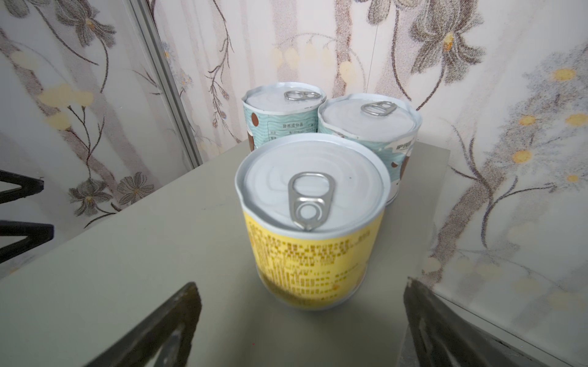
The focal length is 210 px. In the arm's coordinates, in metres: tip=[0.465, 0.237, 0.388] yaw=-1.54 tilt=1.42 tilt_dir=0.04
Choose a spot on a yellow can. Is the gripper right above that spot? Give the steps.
Yellow can: at (313, 254)
Going straight down, the gripper lands at: (299, 294)
Gap right in the image ≈ 0.006 m
Gap up in the image ≈ 0.003 m
Image right, in the arm's axes = (cos(yaw), sin(yaw)) = (cos(-1.54), sin(-1.54)) = (0.031, -1.000)
Image up, in the arm's axes = (-sin(yaw), cos(yaw)) = (1.000, 0.031)
Move = gap right · image right + gap up · image up = 0.006 · (0.031, -1.000) + 0.003 · (1.000, 0.031) = (0.003, -0.006) m
Goal = tip + move = (0.465, 0.237) + (0.003, -0.006) = (0.468, 0.231) m
Length of the move = √(0.003² + (-0.006)²) = 0.007 m
Lined up (within 0.02 m)? 0.007 < 0.02, so yes
